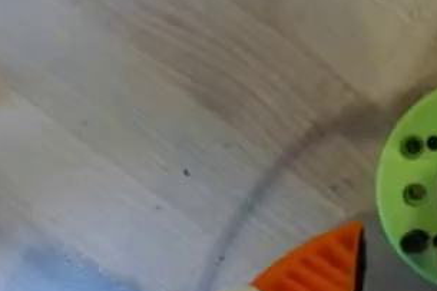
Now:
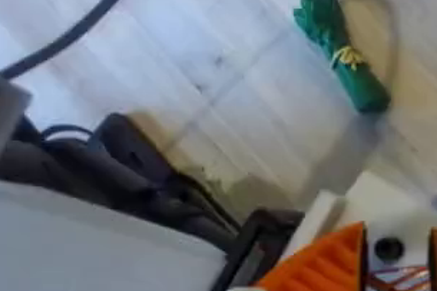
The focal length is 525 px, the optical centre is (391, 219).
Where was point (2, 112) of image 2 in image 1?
out of view
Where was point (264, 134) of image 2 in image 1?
out of view
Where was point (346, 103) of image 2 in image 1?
out of view
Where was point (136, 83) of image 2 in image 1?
out of view
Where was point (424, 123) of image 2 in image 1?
out of view
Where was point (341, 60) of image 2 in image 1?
out of view
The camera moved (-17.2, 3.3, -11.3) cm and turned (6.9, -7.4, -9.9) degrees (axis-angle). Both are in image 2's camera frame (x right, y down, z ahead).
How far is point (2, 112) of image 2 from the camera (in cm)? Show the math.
In image 1: out of view, so can't triangulate
Estimated depth ≈ 12.6 cm
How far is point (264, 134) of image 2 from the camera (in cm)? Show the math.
In image 1: out of view, so can't triangulate
Estimated depth ≈ 40.4 cm
